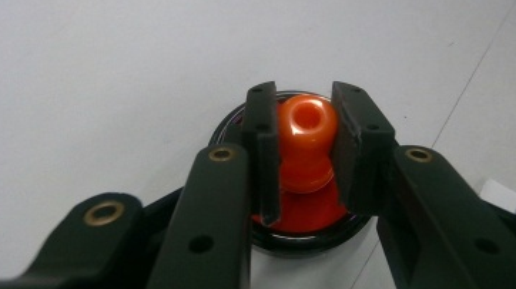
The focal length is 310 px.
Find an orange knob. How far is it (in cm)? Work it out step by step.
Pixel: (305, 113)
Opposite edges: (307, 96), (307, 191)
Apparent size = 191 − 96 = 95 px
Actual size ≈ 3.1 cm
Distance from the camera = focal length × actual size ÷ apparent size = 310 × 3.1 ÷ 95 = 10.1 cm
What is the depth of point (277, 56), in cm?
16.2
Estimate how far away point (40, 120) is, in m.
0.14
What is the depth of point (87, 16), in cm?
17.3
